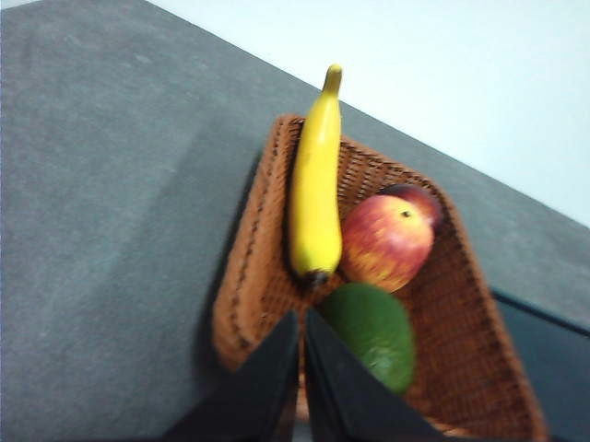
Wrist-cam up/down from the tool axis toward the avocado: Down
distance, fingertips to the red-orange apple: 18.9 centimeters
nearest to gripper (the brown wicker basket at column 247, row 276 | the yellow banana): The brown wicker basket
left or right from the jaws to the avocado: Right
tool tip to the avocado along axis: 8.8 centimeters
